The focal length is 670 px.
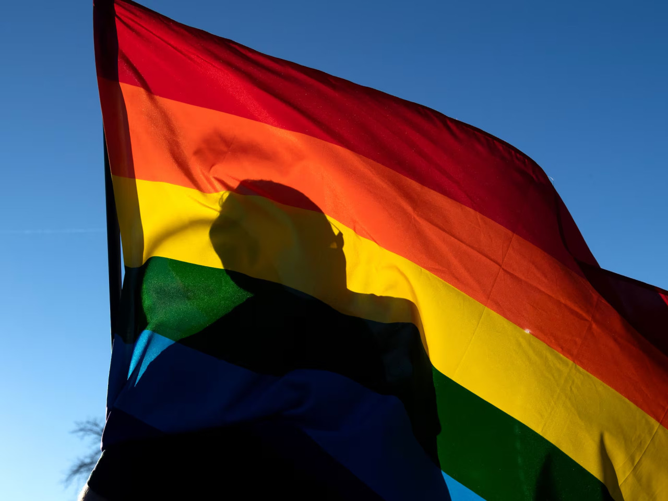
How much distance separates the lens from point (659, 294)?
3.62 metres

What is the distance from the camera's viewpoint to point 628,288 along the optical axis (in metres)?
3.56

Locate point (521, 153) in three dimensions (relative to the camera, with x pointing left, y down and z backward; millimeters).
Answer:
(-1023, -528, -3645)

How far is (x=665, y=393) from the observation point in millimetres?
3418

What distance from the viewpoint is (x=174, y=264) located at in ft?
10.9

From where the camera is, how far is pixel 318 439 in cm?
299

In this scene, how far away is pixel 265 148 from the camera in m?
3.61

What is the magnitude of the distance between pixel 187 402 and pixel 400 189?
1.54 m

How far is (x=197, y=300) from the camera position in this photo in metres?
3.26

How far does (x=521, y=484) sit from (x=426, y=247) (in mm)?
1251

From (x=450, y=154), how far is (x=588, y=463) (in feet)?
5.57

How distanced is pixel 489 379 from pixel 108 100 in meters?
2.39

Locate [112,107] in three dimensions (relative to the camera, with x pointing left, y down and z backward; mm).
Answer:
(1128, -728, -3412)

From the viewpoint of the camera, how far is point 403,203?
3566mm

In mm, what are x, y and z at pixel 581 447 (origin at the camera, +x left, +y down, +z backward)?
(-1205, 959, -3254)

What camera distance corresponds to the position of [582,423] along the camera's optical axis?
130 inches

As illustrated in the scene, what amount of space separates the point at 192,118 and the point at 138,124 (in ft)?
0.92

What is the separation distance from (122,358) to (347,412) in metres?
1.06
